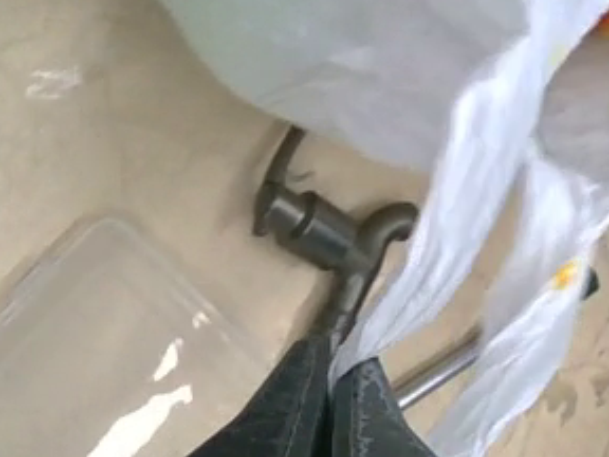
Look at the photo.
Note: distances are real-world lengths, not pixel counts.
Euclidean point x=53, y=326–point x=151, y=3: 145 mm
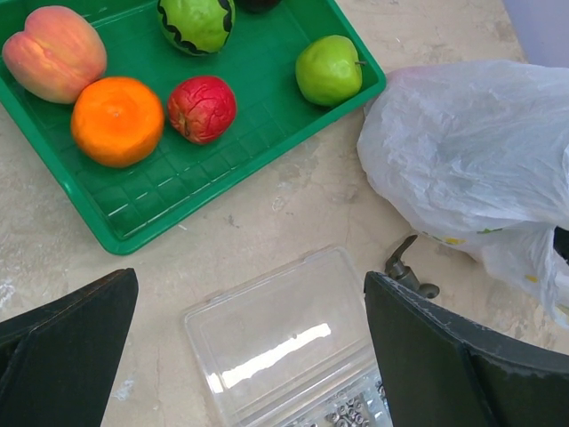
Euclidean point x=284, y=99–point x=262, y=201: 135 mm
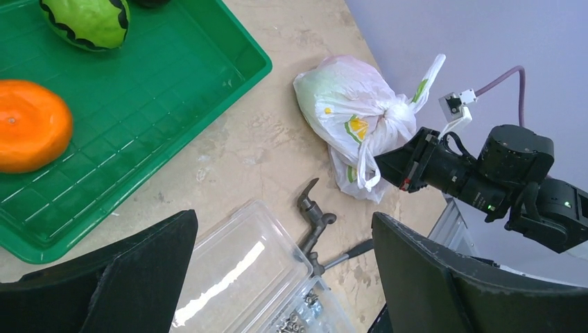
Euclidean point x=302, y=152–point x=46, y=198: 354 mm
